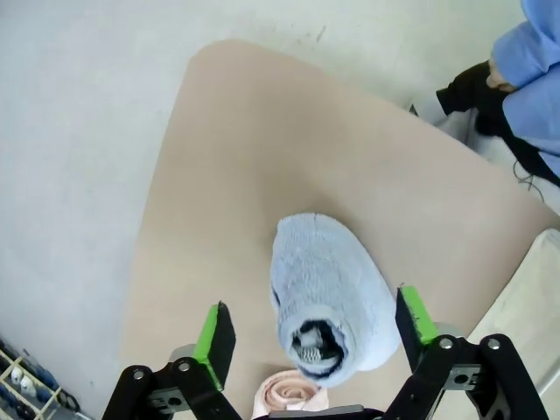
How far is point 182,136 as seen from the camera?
28.1 cm

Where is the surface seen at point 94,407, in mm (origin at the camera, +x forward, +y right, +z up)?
(2026, -1587, -1653)

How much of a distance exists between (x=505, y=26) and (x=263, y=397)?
4.723ft

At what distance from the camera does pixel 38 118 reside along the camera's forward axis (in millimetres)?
1214

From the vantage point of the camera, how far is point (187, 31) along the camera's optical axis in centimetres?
103.1

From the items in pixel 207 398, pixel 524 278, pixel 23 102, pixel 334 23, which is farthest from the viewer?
pixel 23 102

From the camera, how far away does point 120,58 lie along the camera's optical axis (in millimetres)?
1089

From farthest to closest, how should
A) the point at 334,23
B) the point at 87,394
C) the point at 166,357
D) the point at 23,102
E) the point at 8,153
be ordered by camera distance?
the point at 87,394 > the point at 8,153 > the point at 23,102 > the point at 334,23 > the point at 166,357

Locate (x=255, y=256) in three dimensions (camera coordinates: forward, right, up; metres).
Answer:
(0.314, -0.024, -0.042)

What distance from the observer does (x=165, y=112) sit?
1150mm

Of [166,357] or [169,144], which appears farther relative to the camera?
[166,357]

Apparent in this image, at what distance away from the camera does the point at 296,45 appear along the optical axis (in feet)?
3.312

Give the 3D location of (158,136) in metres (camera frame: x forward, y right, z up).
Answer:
(1.187, -0.483, 0.311)

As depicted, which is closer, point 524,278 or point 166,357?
point 524,278

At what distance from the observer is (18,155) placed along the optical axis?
1298 millimetres

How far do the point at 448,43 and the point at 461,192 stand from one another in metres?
1.005

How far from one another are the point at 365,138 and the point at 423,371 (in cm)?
21.8

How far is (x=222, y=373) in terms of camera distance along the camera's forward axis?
11.0cm

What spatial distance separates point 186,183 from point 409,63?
3.357 ft

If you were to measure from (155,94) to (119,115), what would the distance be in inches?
7.62

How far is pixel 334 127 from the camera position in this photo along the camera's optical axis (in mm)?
266

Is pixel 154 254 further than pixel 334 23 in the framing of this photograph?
No

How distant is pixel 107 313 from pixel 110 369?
54.9 cm
